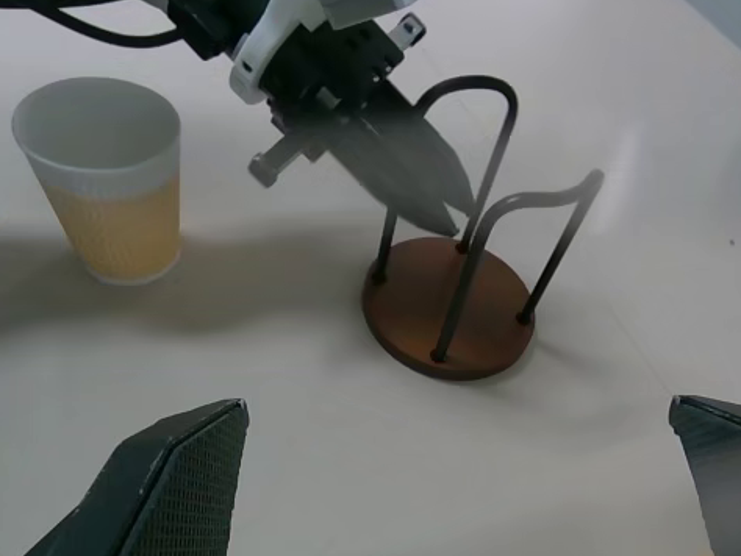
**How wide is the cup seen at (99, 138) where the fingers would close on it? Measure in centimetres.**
Approx. 5.9 centimetres

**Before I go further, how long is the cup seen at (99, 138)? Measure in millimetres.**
Approx. 101 millimetres

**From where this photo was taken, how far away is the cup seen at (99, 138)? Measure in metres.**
Approx. 0.295 metres

